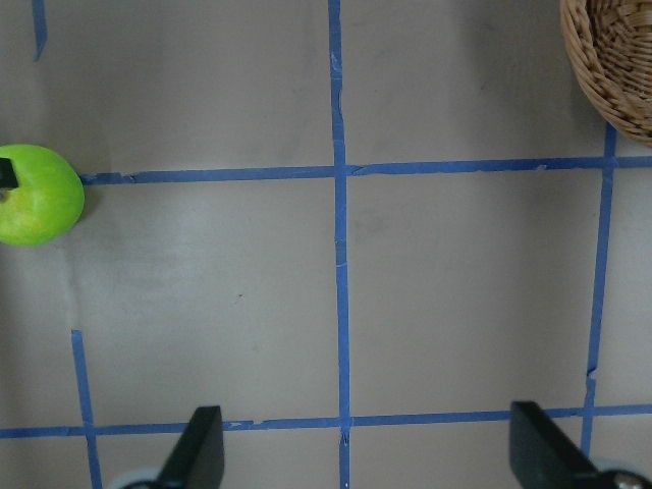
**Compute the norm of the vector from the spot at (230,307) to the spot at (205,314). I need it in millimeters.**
24

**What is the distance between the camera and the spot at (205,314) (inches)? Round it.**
17

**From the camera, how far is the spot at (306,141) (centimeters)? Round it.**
40

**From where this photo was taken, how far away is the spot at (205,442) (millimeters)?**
126

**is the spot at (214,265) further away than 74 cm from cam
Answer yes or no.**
No.

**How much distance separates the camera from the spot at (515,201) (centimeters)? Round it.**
41

